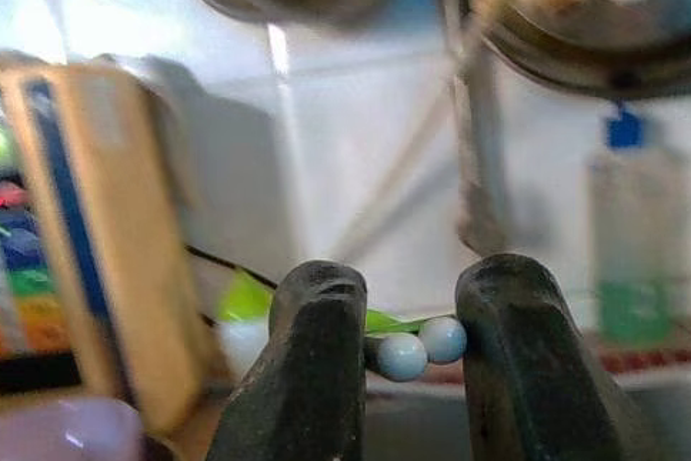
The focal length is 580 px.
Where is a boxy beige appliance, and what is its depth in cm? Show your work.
Position in the image: (50, 286)
Endpoints: (61, 66), (61, 396)
Span in the image = 396 - 66 = 330 px
Real span ≈ 22.6 cm
Distance from the camera = focal length · real span / span in the image = 580 · 22.6 / 330 = 39.7 cm
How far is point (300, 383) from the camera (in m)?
0.065
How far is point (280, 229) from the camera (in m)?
0.544
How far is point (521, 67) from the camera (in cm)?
48.4
